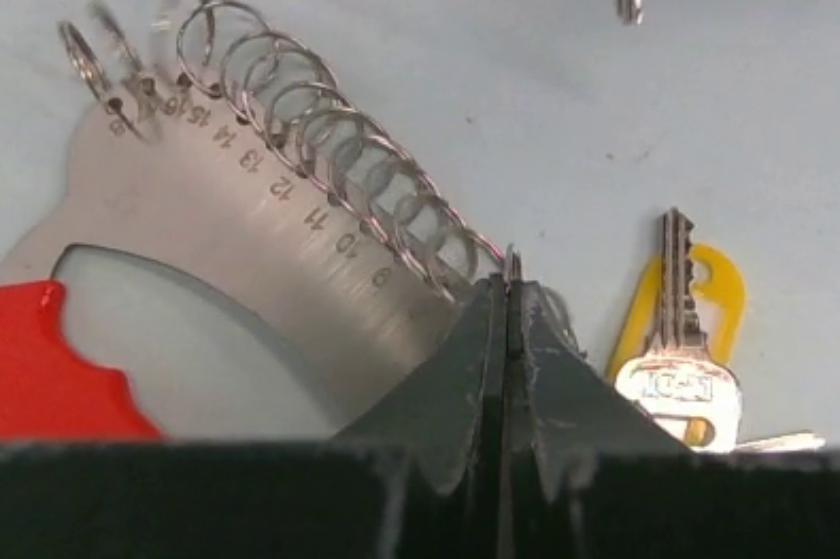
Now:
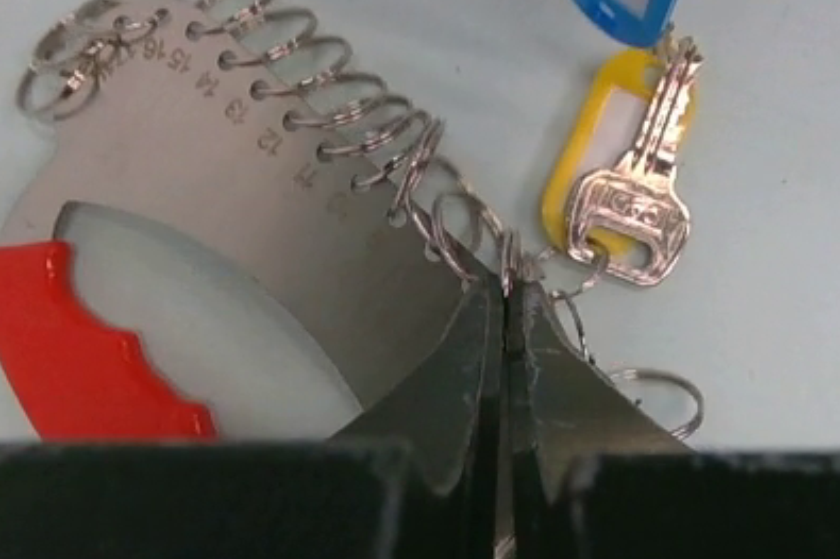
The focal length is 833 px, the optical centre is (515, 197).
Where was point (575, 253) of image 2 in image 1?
hidden
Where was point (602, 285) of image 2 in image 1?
hidden
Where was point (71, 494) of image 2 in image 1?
on the gripper
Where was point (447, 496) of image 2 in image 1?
on the gripper
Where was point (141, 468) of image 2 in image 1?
on the gripper
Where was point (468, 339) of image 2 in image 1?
on the gripper
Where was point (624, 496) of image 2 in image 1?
on the gripper
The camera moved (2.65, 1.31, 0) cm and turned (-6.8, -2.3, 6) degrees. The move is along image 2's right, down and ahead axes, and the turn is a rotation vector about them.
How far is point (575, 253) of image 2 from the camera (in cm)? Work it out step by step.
In image 1: hidden, so can't triangulate
Depth by eye: about 17.4 cm
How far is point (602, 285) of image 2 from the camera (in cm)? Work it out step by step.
In image 1: hidden, so can't triangulate
Depth by eye: about 17.4 cm
